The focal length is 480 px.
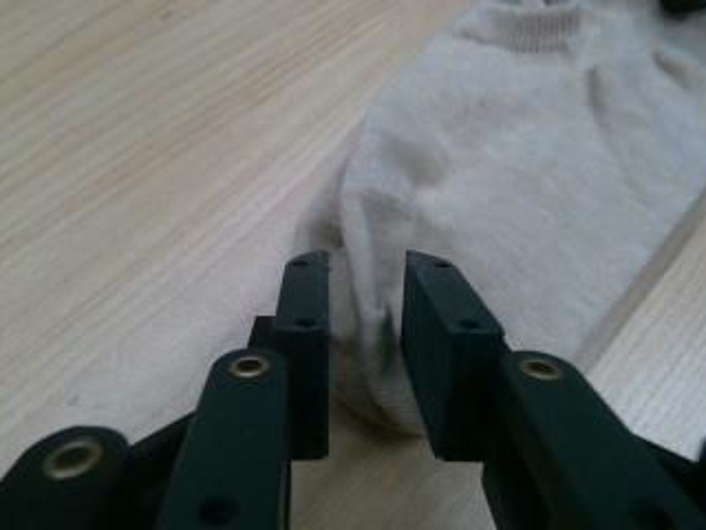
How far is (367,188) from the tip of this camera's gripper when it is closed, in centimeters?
2.6

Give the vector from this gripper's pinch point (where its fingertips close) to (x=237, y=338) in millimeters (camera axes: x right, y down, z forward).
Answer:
(-32, 12, 9)

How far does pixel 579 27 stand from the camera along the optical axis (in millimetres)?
168

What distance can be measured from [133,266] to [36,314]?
0.093ft

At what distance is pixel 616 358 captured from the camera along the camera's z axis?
12.4cm

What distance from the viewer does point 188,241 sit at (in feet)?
0.446

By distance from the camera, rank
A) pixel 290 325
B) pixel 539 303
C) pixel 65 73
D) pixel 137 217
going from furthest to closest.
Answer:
pixel 65 73 → pixel 137 217 → pixel 539 303 → pixel 290 325

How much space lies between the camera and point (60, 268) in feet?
0.430

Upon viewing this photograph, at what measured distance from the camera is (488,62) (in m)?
0.164

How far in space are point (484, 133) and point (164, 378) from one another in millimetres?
112

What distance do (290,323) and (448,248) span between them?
0.056m

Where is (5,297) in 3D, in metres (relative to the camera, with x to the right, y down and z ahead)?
(-0.097, 0.009, 0.127)

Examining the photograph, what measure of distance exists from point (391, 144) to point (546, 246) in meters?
0.047

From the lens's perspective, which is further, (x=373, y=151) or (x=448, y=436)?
(x=373, y=151)

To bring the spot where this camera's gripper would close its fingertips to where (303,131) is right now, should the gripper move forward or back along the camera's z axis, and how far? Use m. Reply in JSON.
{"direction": "forward", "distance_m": 0.041}

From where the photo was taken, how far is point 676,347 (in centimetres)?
12.6

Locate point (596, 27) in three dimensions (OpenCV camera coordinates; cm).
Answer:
(8.3, -8.1, 16.9)

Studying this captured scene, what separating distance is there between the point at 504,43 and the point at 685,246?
3.43 inches

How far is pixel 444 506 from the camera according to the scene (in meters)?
0.107

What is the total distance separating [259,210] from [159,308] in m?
0.040

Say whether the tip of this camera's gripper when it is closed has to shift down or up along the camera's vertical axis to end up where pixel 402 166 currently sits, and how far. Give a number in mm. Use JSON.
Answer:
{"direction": "up", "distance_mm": 34}

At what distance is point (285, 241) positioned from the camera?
137mm

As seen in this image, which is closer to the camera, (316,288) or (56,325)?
(316,288)

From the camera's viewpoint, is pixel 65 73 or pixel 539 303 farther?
pixel 65 73

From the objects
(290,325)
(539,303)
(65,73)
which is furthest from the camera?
(65,73)

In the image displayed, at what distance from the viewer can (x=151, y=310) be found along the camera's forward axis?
126 mm

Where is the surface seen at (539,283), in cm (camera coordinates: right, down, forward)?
(4.3, 0.4, 11.3)
